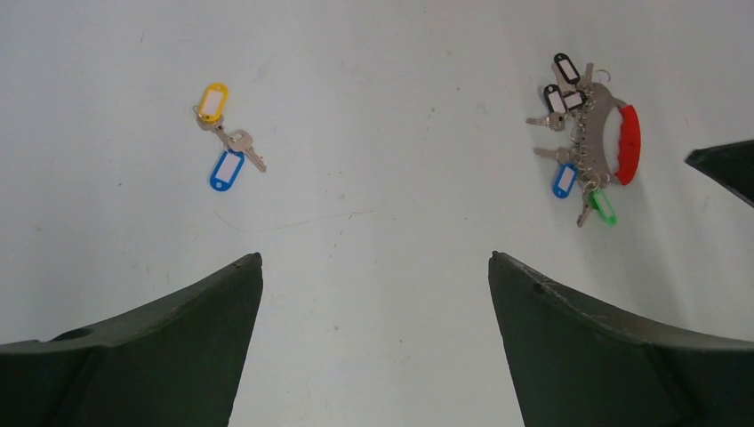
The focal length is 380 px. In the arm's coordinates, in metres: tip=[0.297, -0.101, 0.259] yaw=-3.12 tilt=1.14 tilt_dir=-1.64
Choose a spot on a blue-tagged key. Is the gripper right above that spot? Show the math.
Blue-tagged key: pixel (231, 159)
Where the gripper would land: (335, 297)
Gap right in the image ≈ -0.111 m
Gap up in the image ≈ 0.139 m
Image right, in the arm's axes = (cos(yaw), sin(yaw)) = (cos(-3.12), sin(-3.12)) = (-1.000, -0.022)
Image up, in the arm's axes = (-sin(yaw), cos(yaw)) = (0.022, -1.000)
Move = gap right * image right + gap up * image up = -0.111 * (-1.000, -0.022) + 0.139 * (0.022, -1.000) = (0.114, -0.137) m
Target = tip + move = (0.297, -0.101) + (0.114, -0.137) = (0.411, -0.238) m
Distance to move = sqrt(0.114^2 + (-0.137)^2) = 0.178 m
Lined up (within 0.02 m)? 0.178 >= 0.02, so no
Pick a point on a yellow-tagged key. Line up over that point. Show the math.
Yellow-tagged key: pixel (215, 93)
Where the gripper would land: (335, 297)
Gap right in the image ≈ -0.134 m
Gap up in the image ≈ 0.213 m
Image right, in the arm's axes = (cos(yaw), sin(yaw)) = (cos(-3.12), sin(-3.12)) = (-1.000, -0.022)
Image up, in the arm's axes = (-sin(yaw), cos(yaw)) = (0.022, -1.000)
Move = gap right * image right + gap up * image up = -0.134 * (-1.000, -0.022) + 0.213 * (0.022, -1.000) = (0.139, -0.210) m
Target = tip + move = (0.297, -0.101) + (0.139, -0.210) = (0.436, -0.311) m
Distance to move = sqrt(0.139^2 + (-0.210)^2) = 0.252 m
Lined up before moving (within 0.02 m)? 0.252 >= 0.02, so no
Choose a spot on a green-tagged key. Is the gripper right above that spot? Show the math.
Green-tagged key: pixel (600, 200)
Where the gripper would land: (335, 297)
Gap right in the image ≈ 0.320 m
Gap up in the image ≈ 0.115 m
Image right, in the arm's axes = (cos(yaw), sin(yaw)) = (cos(-3.12), sin(-3.12)) = (-1.000, -0.022)
Image up, in the arm's axes = (-sin(yaw), cos(yaw)) = (0.022, -1.000)
Move = gap right * image right + gap up * image up = 0.320 * (-1.000, -0.022) + 0.115 * (0.022, -1.000) = (-0.317, -0.122) m
Target = tip + move = (0.297, -0.101) + (-0.317, -0.122) = (-0.020, -0.223) m
Distance to move = sqrt((-0.317)^2 + (-0.122)^2) = 0.340 m
Lined up (within 0.02 m)? 0.340 >= 0.02, so no
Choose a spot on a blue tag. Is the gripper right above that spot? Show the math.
Blue tag: pixel (566, 175)
Where the gripper would land: (335, 297)
Gap right in the image ≈ 0.279 m
Gap up in the image ≈ 0.145 m
Image right, in the arm's axes = (cos(yaw), sin(yaw)) = (cos(-3.12), sin(-3.12)) = (-1.000, -0.022)
Image up, in the arm's axes = (-sin(yaw), cos(yaw)) = (0.022, -1.000)
Move = gap right * image right + gap up * image up = 0.279 * (-1.000, -0.022) + 0.145 * (0.022, -1.000) = (-0.276, -0.151) m
Target = tip + move = (0.297, -0.101) + (-0.276, -0.151) = (0.021, -0.252) m
Distance to move = sqrt((-0.276)^2 + (-0.151)^2) = 0.315 m
Lined up (within 0.02 m)? 0.315 >= 0.02, so no
